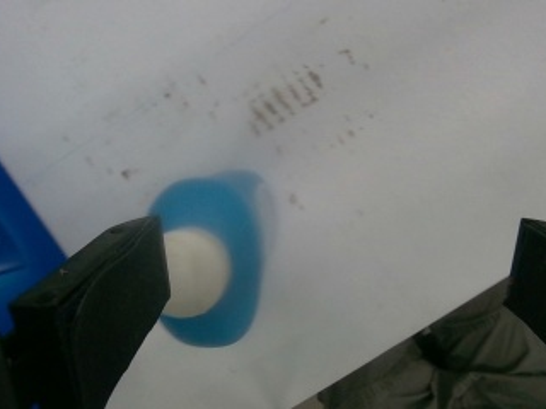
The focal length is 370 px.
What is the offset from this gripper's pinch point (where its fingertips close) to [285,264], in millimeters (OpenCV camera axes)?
(-6, 46, 215)

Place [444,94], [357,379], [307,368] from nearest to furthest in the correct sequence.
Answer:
1. [444,94]
2. [307,368]
3. [357,379]

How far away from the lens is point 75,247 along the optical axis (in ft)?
1.10

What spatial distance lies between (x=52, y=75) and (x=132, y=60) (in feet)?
0.23

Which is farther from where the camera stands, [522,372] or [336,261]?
[522,372]

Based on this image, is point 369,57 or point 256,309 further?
point 256,309

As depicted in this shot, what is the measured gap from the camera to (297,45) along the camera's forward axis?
1.017 ft

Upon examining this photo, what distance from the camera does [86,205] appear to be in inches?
13.00

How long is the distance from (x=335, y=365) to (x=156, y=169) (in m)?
0.24

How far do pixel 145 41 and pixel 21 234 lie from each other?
0.602ft

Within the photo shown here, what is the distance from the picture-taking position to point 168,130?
0.32 m

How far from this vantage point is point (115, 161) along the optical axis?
12.82 inches

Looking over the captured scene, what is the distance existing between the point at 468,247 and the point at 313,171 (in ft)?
0.51

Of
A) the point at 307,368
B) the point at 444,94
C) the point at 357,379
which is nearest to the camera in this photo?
the point at 444,94

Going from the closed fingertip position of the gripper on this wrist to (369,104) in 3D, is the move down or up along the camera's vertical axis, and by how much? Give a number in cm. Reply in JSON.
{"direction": "up", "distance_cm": 9.3}

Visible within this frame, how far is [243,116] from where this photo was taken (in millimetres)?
317

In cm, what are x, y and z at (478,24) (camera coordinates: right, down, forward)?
(17.4, -15.3, 30.1)

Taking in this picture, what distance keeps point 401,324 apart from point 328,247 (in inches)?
3.85

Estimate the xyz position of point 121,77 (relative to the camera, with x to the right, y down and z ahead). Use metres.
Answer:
(-0.126, -0.107, 0.319)

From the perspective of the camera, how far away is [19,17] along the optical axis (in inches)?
12.56

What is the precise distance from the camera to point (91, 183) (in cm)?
32.8

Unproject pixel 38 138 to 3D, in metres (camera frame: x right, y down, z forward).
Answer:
(-0.198, -0.056, 0.327)

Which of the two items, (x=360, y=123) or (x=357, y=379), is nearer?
(x=360, y=123)

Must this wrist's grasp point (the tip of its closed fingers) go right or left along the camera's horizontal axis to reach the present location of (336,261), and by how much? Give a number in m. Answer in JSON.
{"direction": "right", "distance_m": 0.039}

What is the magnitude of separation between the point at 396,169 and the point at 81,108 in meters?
0.27

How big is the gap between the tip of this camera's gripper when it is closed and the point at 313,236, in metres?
0.21

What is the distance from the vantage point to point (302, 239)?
1.065ft
